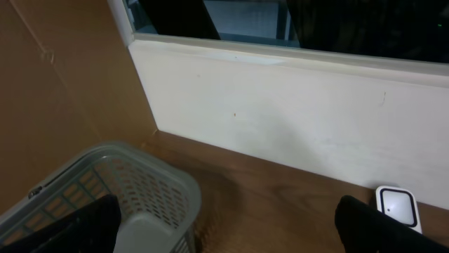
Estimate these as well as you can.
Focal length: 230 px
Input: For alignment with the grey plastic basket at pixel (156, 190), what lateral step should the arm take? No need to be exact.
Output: 154 mm left, roughly.
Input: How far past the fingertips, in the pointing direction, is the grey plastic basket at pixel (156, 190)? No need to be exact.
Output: 319 mm more.
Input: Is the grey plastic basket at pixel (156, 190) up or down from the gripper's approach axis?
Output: The gripper should go down.
